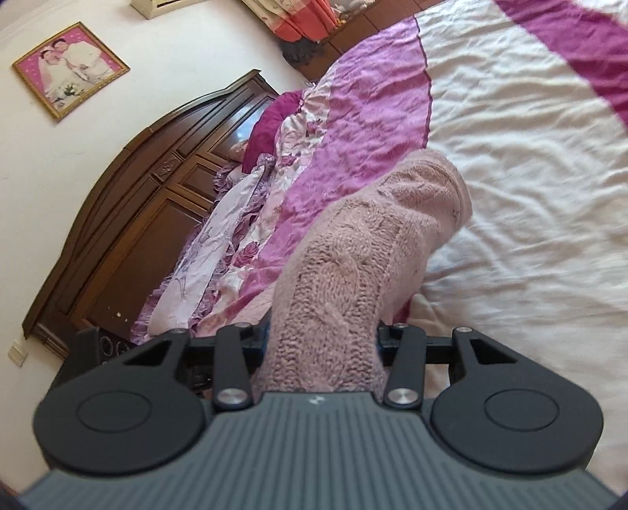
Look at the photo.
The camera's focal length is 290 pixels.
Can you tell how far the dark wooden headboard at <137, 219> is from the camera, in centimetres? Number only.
115.2
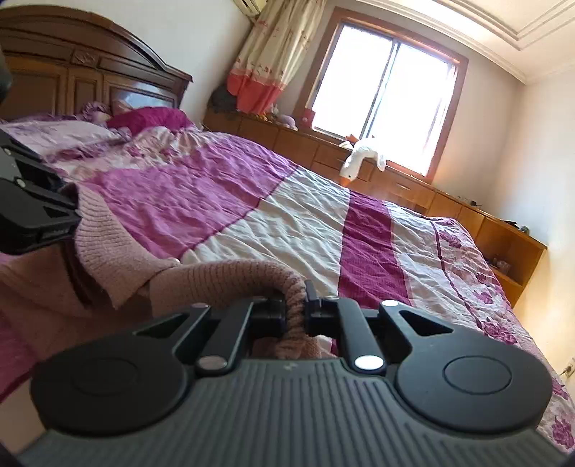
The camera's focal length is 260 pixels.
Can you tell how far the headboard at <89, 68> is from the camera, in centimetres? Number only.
95.7
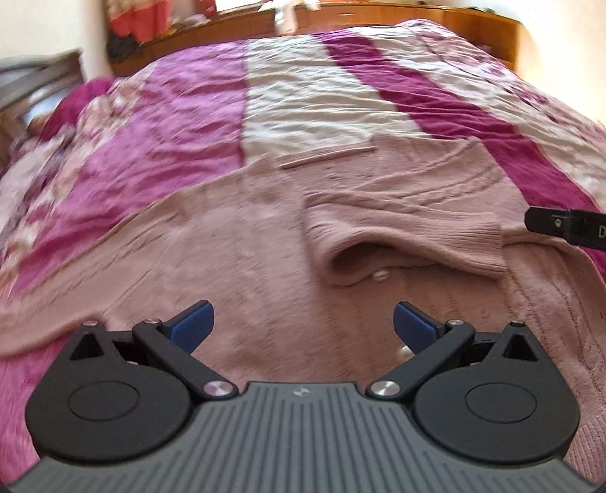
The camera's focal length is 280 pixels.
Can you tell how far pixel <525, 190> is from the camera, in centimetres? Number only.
27.5
